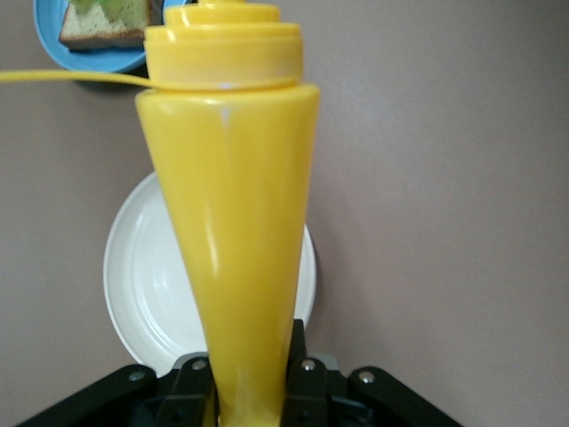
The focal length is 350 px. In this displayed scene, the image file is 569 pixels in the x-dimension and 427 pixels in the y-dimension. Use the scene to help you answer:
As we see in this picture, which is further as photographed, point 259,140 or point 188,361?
point 188,361

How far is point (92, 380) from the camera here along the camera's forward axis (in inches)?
13.32

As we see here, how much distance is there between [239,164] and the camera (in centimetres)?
6.8

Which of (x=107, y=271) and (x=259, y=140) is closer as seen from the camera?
(x=259, y=140)

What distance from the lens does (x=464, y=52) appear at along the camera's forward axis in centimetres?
27.8

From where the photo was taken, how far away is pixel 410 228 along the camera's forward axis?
0.899 feet

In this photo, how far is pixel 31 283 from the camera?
373 mm

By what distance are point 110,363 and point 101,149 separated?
220mm

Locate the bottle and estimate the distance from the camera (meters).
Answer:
(231, 231), 0.075 meters

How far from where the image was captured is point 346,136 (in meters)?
0.297

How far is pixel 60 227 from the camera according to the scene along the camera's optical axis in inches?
14.60

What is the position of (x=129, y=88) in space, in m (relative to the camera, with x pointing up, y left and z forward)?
(0.136, 0.169, 0.367)

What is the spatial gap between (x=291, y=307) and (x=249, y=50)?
7.1 centimetres

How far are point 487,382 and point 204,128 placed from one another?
0.279 meters

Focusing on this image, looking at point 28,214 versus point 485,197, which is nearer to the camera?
point 485,197

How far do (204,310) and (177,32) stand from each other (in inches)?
2.54

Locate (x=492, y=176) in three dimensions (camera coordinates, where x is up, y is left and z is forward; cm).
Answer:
(2.9, -15.8, 26.2)

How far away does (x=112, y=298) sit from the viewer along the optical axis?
12.35 inches
